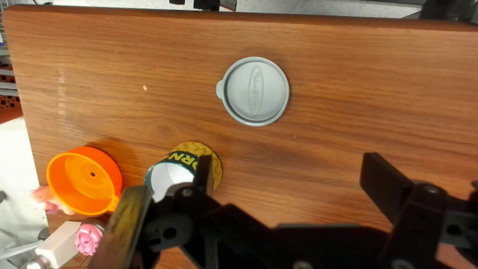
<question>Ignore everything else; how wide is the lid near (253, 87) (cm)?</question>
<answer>roughly 6.5 cm</answer>
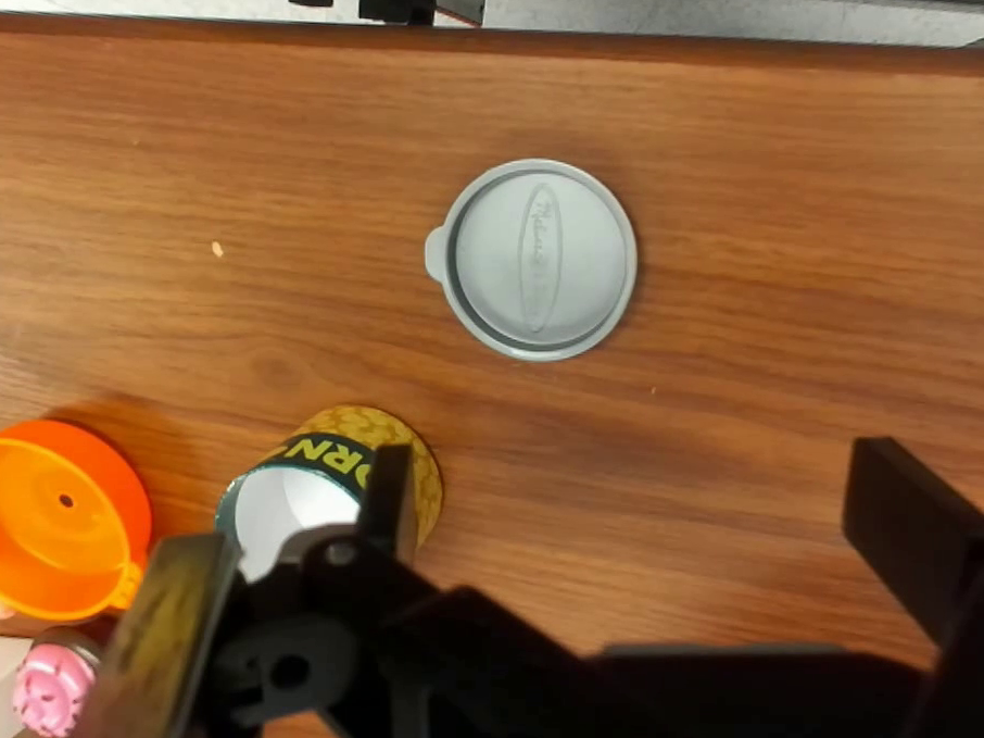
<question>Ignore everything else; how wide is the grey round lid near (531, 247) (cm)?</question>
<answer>roughly 6.5 cm</answer>
